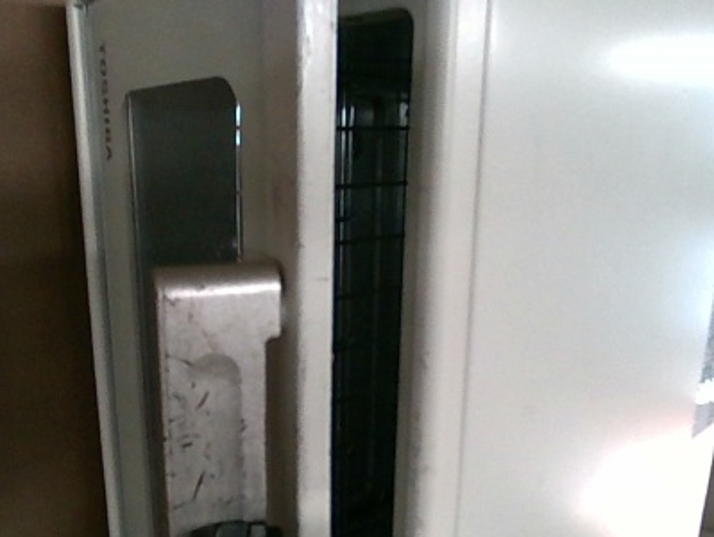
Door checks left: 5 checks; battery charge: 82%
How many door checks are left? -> There are 5 checks left.
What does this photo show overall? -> It is a close-up of a pale Toshiba appliance that looks like an oven, seen turned on its side. Its windowed door is partly open, showing a dark interior with a grid of thin lines. A scratched, pale metallic piece, probably the gripper's finger, is in front of the door.
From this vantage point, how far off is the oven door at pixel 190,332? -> That's 13.3 cm.
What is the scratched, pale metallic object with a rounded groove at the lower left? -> It appears to be a finger of the robot's gripper.
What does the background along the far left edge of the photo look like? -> It is a plain, dark brown surface.
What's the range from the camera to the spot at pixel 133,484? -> The camera is 27.6 cm from the spot at pixel 133,484.
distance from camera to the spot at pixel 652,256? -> 22.4 cm.
